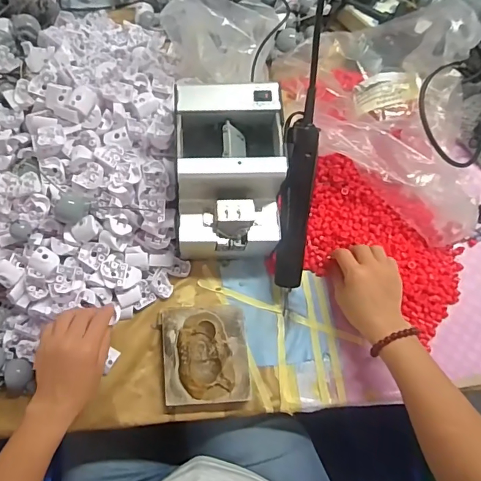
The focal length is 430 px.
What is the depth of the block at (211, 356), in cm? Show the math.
Edges: (205, 307), (205, 405)
Actual size ≈ 12.3 cm
Size in pixels = 405 - 307 = 98 px
Distance from the camera = focal length * actual size / size in pixels = 430 * 12.3 / 98 = 54.0 cm
